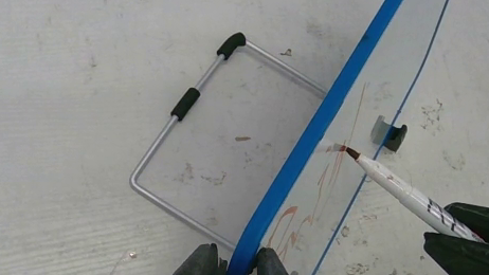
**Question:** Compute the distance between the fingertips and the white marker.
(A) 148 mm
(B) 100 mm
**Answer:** (B)

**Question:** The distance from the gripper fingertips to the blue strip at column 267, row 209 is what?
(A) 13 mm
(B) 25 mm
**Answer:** (B)

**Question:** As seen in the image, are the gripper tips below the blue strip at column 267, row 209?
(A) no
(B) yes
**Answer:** (B)

